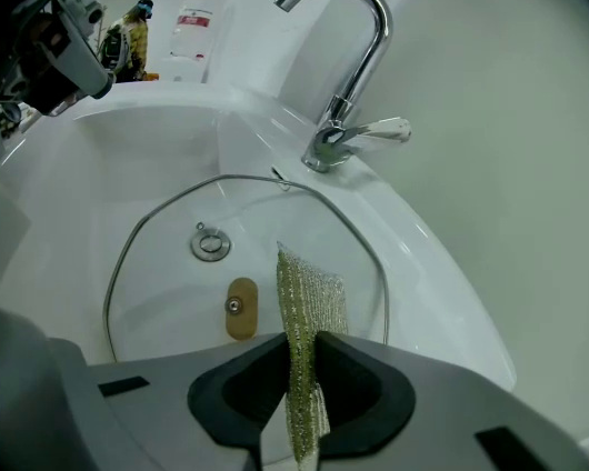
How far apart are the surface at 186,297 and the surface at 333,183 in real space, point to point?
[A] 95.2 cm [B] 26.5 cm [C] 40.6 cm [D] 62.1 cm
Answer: [B]
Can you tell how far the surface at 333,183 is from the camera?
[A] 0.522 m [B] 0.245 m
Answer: [B]
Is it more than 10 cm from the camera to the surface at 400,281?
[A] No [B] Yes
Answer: [B]
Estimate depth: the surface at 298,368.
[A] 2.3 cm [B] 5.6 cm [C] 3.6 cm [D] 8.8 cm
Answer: [D]
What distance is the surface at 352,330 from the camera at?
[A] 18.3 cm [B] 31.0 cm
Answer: [A]
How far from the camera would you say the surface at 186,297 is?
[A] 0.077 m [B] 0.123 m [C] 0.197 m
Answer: [C]
